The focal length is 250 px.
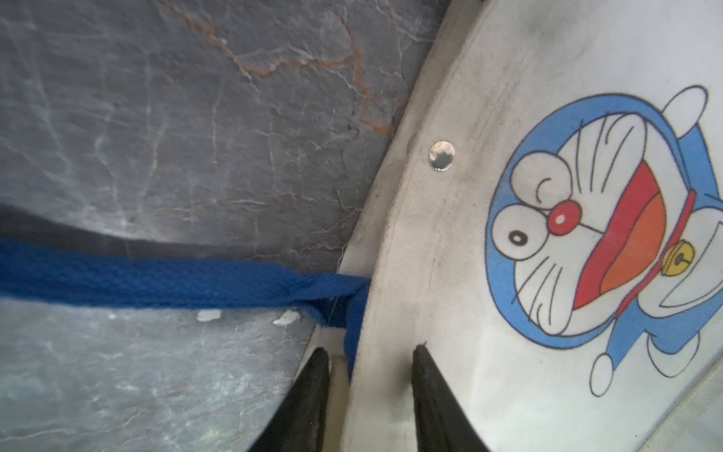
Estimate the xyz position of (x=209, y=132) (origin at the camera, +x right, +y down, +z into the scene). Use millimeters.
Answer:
(-48, -25, 77)

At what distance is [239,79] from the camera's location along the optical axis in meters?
0.077

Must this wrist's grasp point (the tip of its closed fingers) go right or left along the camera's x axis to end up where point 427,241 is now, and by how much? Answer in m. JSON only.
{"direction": "right", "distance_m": 0.022}

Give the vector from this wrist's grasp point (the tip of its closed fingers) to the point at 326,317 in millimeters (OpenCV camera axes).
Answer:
(-16, -15, 4)

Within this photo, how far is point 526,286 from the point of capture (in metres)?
0.116

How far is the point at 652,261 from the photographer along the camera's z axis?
0.135m

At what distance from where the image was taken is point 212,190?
0.269ft

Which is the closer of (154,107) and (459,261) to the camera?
(154,107)

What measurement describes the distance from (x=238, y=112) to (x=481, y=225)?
9.5 centimetres

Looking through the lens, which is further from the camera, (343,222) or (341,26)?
(343,222)

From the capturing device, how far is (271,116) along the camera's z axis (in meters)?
0.082

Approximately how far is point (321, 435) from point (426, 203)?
3.19 inches

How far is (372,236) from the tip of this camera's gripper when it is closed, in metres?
0.045

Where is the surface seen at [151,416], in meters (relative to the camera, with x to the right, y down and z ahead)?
(-0.080, 0.069, 0.095)

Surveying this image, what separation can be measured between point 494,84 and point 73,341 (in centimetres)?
15.7

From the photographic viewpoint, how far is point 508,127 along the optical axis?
0.095 metres

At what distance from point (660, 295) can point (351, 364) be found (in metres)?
0.184

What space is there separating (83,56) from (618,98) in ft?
0.583

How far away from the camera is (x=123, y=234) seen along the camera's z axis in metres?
0.076

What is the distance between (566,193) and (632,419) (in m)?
0.170

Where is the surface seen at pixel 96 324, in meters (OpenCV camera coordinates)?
(-0.085, 0.031, 0.080)

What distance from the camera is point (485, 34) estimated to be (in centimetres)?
8.2

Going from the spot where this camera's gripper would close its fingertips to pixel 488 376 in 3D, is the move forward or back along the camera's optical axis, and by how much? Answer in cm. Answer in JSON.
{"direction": "forward", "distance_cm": 2.6}

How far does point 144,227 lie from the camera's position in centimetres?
7.7

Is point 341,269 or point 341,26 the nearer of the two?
point 341,26
